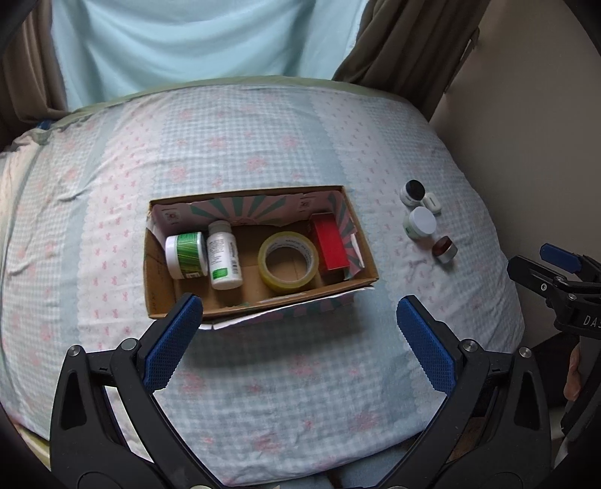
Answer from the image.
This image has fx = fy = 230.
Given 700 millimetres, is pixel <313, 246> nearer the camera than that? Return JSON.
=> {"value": true}
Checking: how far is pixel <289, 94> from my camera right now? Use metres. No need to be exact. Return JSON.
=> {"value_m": 0.59}
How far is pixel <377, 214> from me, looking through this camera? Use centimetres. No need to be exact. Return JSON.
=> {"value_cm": 46}
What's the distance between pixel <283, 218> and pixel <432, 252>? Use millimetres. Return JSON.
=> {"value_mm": 326}
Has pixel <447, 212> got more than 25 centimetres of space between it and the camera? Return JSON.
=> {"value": true}
